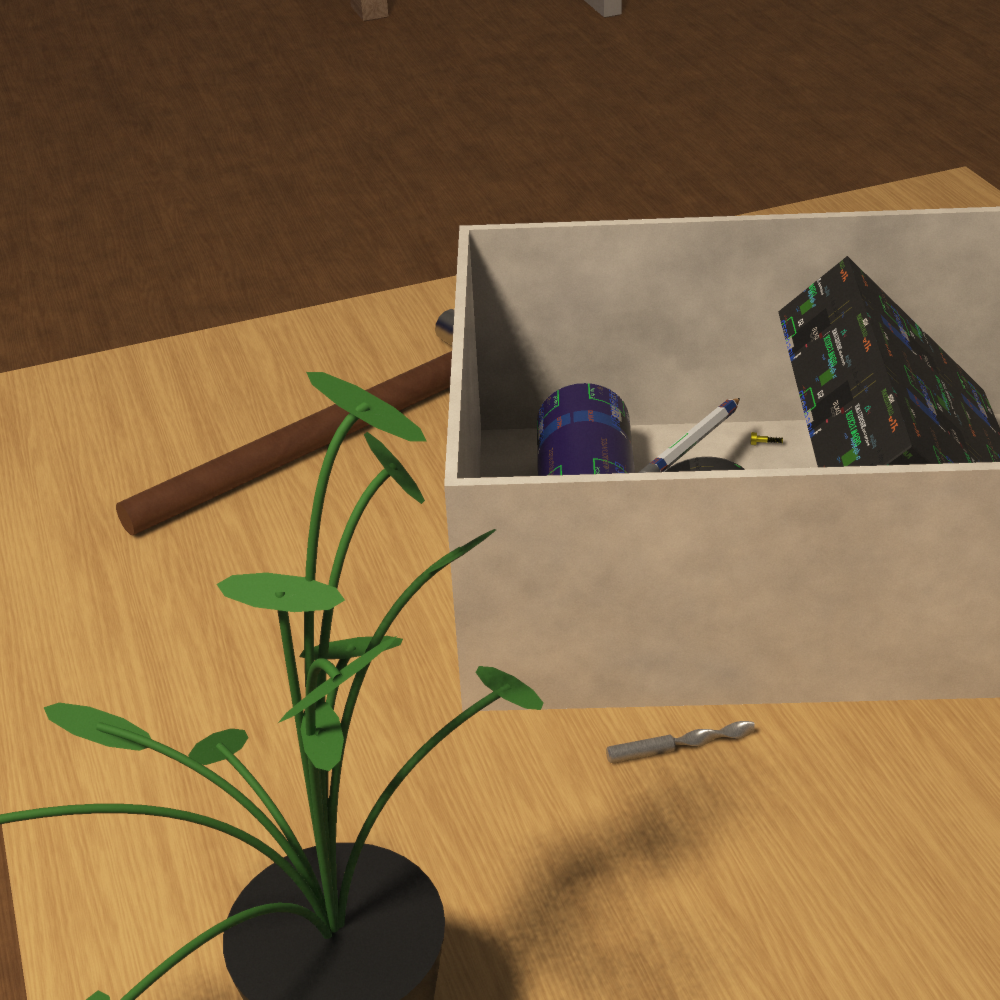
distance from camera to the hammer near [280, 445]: 1165 mm
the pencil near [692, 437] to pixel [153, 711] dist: 396 mm
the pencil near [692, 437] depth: 1084 mm
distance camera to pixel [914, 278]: 1122 mm
